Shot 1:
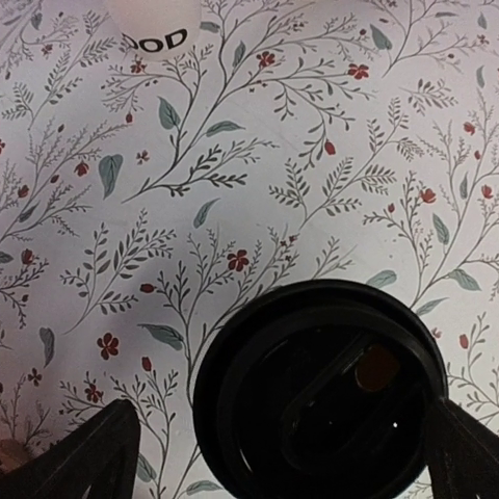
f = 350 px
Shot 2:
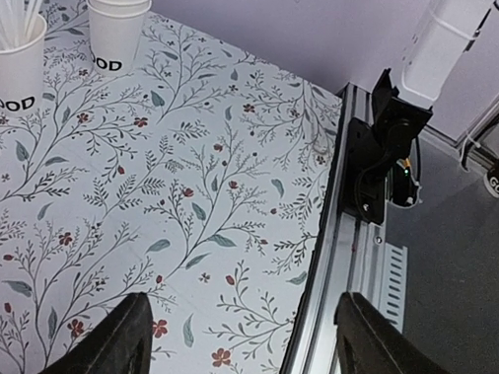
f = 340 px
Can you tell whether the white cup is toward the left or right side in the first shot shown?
left

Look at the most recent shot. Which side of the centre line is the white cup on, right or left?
left

